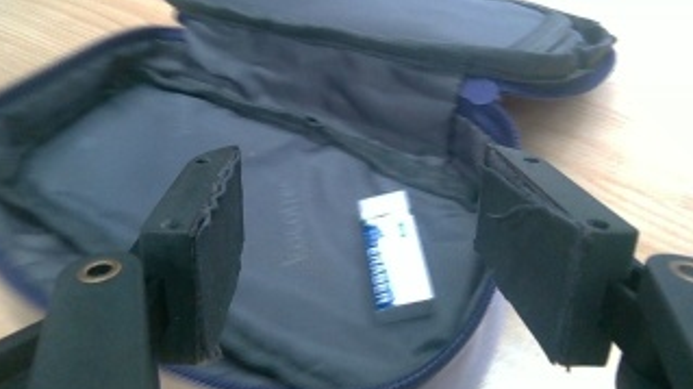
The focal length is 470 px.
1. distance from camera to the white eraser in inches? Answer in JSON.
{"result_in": 6.1}
